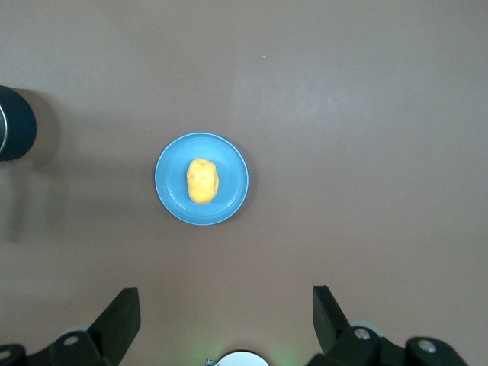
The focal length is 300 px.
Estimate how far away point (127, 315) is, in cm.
13.4
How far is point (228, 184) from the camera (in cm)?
63.6
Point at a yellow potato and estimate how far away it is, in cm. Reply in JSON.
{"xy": [202, 178], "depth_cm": 58.9}
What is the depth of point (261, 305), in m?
0.695
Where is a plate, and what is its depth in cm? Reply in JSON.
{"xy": [199, 145], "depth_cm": 62.4}
